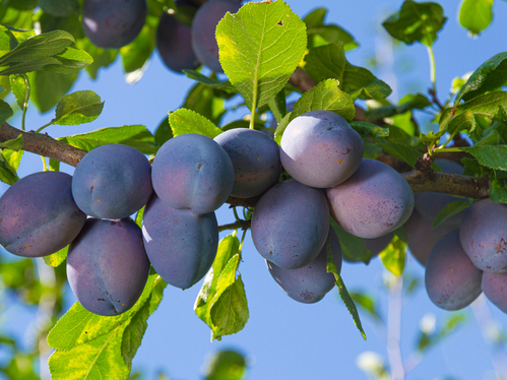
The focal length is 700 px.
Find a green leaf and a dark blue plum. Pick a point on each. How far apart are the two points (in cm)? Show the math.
Green leaf: at (501, 72), depth ≈ 36.4 cm
Dark blue plum: at (108, 265), depth ≈ 31.3 cm
Offset in the image plane ≈ 21.5 cm
Depth offset = 36.4 - 31.3 = 5.1 cm
Total distance = √(offset in the image plane² + depth offset²) = √(21.5² + 5.1²) = 22.1 cm
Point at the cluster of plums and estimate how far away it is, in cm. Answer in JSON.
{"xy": [273, 216], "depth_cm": 31.7}
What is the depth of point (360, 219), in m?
0.32
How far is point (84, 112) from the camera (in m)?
0.37
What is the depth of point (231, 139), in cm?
31.3
